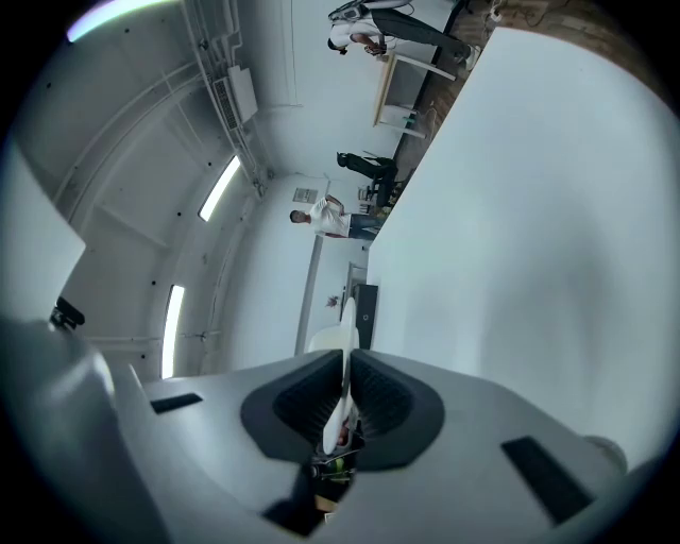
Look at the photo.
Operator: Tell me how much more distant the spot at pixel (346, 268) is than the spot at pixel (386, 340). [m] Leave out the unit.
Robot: 2.78
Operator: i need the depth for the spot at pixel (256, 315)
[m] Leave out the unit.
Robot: 2.70
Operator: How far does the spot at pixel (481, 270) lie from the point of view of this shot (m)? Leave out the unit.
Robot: 0.15
